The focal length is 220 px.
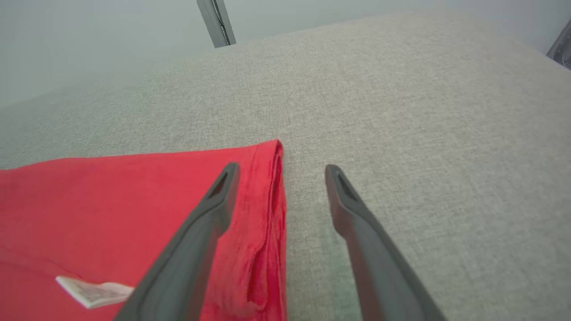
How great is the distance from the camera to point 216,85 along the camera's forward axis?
0.248 meters

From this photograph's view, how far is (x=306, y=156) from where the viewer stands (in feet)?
0.540

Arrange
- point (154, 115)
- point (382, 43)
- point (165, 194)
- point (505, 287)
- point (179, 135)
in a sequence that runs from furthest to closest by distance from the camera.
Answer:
point (382, 43) > point (154, 115) > point (179, 135) > point (165, 194) > point (505, 287)

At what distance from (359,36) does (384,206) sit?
9.49 inches

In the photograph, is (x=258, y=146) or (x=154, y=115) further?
(x=154, y=115)

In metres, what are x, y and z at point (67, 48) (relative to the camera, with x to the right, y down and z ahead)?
(-0.607, -0.304, 0.575)

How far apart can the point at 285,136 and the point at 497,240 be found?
148 millimetres

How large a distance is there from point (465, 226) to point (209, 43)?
0.675 metres

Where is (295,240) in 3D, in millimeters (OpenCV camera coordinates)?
(6, 50, 130)

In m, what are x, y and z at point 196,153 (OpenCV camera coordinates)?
(-0.074, -0.004, 0.184)

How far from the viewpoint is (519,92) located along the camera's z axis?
179 millimetres

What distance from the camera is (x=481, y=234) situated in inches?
4.63

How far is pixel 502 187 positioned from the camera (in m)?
0.131

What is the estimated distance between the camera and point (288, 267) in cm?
12.2

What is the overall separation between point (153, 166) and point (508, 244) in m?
0.245

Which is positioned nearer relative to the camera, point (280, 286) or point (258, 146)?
point (280, 286)

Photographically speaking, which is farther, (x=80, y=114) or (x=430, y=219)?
(x=80, y=114)

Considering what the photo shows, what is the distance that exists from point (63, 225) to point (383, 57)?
32.7 cm

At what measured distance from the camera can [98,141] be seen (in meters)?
0.216

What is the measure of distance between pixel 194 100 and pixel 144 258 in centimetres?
16.0

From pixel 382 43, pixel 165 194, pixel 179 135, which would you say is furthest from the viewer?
pixel 382 43

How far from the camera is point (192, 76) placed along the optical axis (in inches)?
10.76

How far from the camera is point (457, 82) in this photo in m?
0.195
